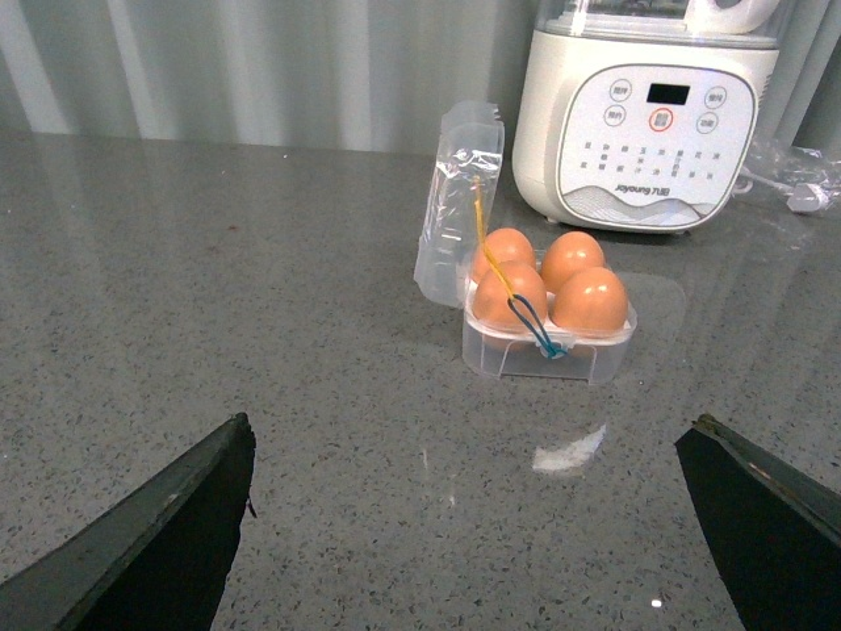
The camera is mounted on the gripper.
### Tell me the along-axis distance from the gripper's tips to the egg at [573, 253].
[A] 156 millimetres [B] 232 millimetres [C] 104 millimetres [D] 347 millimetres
[B]

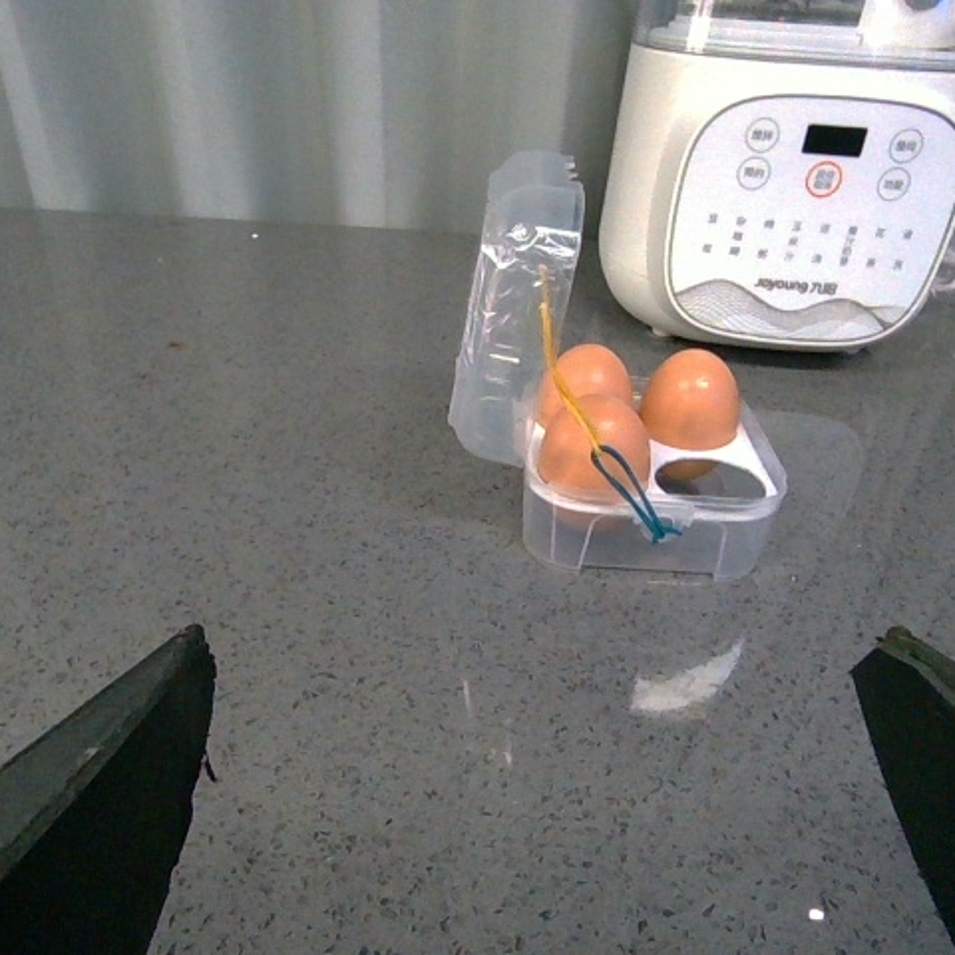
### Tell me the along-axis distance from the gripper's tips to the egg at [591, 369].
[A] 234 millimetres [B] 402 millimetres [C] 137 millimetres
[A]

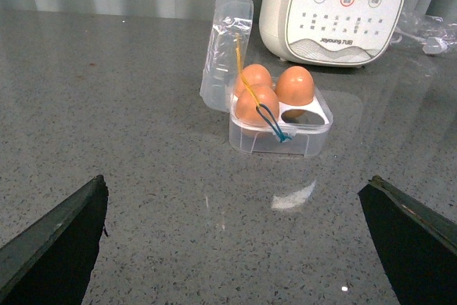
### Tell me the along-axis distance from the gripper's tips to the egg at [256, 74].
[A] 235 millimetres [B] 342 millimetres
[A]

